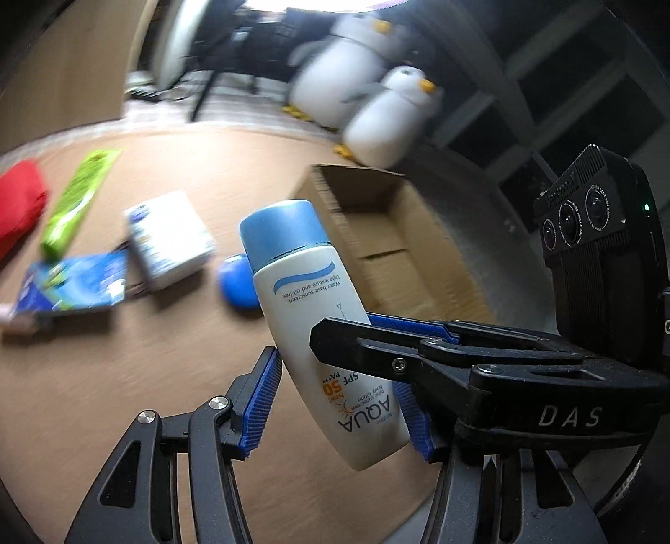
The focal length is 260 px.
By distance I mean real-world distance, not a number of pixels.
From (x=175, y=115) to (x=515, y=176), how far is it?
1.691 meters

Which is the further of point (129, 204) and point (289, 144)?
point (289, 144)

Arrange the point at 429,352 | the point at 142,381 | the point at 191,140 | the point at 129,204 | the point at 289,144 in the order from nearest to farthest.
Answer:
the point at 429,352, the point at 142,381, the point at 129,204, the point at 191,140, the point at 289,144

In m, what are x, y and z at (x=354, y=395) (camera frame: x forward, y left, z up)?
(0.109, -0.008, -0.050)

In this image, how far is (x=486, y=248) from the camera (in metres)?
0.617

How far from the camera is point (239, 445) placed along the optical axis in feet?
0.209

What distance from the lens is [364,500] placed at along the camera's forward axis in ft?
0.567

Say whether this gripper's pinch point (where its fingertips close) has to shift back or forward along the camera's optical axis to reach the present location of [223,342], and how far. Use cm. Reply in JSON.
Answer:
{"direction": "forward", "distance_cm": 5.6}

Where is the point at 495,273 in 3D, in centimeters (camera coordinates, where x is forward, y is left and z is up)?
(57.4, -40.8, 3.0)

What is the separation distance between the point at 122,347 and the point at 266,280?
0.136 metres

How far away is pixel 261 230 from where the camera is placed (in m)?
0.120

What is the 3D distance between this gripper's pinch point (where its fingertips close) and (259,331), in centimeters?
9.9

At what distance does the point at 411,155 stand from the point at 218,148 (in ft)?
1.776

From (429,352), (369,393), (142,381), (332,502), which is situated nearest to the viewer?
(429,352)

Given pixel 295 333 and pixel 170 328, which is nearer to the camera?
pixel 295 333

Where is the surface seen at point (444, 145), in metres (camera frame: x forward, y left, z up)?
(0.828, -0.419, 0.538)

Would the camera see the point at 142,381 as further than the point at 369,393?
Yes

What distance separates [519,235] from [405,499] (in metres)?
1.315

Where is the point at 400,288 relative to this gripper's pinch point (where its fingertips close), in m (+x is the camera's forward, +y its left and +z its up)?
(0.188, -0.082, 0.030)

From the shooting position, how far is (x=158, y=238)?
16.2 cm

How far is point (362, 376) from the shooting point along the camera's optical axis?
0.365 feet

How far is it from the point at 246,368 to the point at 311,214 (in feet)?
0.426

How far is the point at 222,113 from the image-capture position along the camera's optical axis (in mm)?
319

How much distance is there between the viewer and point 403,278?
332 mm

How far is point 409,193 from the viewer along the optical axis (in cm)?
34.5

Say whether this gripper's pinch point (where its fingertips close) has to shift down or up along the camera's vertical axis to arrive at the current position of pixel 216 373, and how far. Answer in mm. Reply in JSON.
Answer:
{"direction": "down", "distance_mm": 32}

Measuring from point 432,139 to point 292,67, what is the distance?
658 millimetres
